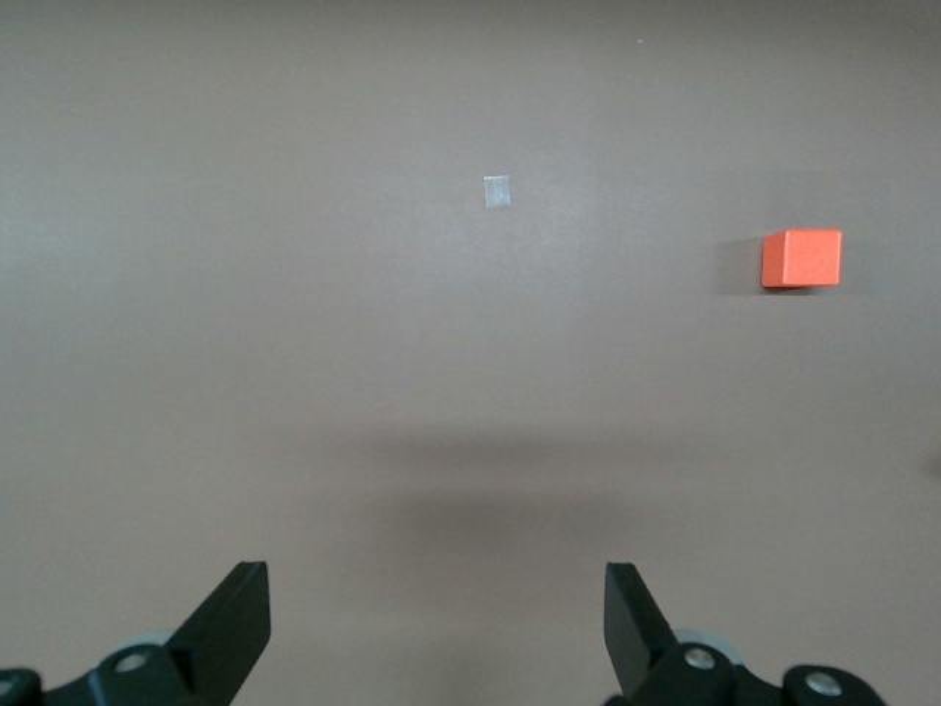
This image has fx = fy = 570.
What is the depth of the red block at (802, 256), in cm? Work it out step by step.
Physical size ≈ 5.2 cm
Opposite edges: (802, 228), (802, 286)
Size in the image = 286 - 228 = 58 px
Depth = focal length × physical size / size in the image = 570 × 5.2 / 58 = 51.1 cm
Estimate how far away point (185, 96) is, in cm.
58.1
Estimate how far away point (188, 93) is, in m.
0.58
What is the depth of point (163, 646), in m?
0.11
